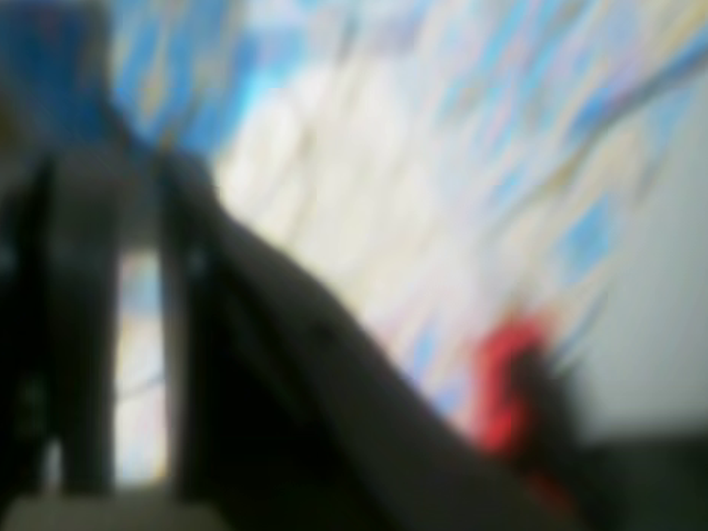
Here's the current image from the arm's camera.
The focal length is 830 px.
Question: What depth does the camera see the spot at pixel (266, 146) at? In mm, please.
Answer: Roughly 237 mm.

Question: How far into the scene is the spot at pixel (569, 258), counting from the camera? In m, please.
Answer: Roughly 0.333 m.

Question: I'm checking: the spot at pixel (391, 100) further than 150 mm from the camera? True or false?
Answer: True.

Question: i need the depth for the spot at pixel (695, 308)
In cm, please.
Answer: Roughly 39.7 cm.

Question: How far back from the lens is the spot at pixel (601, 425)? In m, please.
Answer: Roughly 0.395 m.

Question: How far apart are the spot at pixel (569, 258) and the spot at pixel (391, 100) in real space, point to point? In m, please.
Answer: Roughly 0.111 m.

